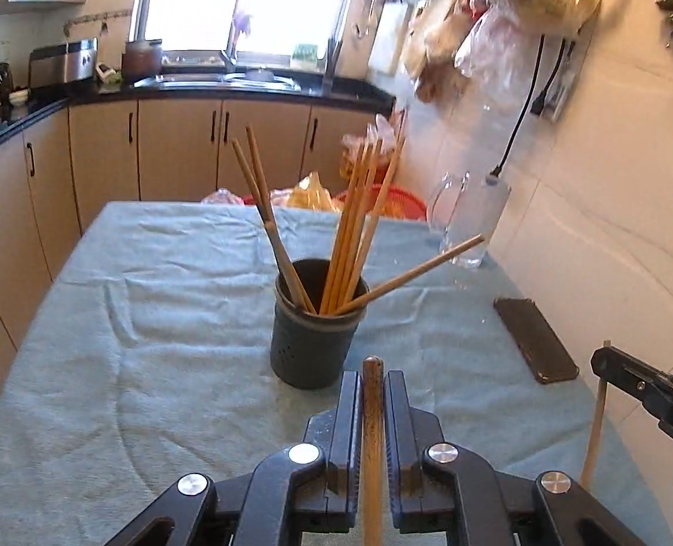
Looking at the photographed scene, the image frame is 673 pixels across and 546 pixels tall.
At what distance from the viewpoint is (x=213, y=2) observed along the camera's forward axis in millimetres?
1497

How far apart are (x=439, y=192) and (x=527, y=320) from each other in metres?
0.246

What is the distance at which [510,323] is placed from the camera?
0.470 meters

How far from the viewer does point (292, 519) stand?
2.46 inches

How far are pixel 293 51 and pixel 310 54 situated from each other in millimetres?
96

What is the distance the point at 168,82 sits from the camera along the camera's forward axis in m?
1.327

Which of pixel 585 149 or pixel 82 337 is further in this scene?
pixel 585 149

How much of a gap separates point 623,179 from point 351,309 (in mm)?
513

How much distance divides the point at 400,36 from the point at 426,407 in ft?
5.059

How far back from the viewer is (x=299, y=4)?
158.8 cm

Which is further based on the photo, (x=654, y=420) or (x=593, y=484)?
(x=654, y=420)

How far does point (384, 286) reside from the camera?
0.933 feet

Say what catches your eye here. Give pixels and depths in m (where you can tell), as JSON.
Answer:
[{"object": "dark grey holder cup", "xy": [315, 338], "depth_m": 0.295}, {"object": "glass mug", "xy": [467, 217]}, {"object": "single wooden chopstick", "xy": [373, 491], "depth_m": 0.116}, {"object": "blue-green cloth", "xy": [170, 320], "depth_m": 0.373}, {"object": "dark phone", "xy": [535, 338], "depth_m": 0.449}]

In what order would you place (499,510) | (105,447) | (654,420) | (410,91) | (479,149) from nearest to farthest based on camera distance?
(499,510) → (105,447) → (654,420) → (479,149) → (410,91)

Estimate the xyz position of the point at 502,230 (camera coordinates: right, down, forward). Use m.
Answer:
(0.377, -0.101, 0.768)

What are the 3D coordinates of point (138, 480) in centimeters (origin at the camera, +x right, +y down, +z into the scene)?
(-16.3, 16.1, 22.3)

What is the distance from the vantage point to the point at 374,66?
1.569 meters

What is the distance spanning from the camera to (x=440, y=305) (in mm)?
487
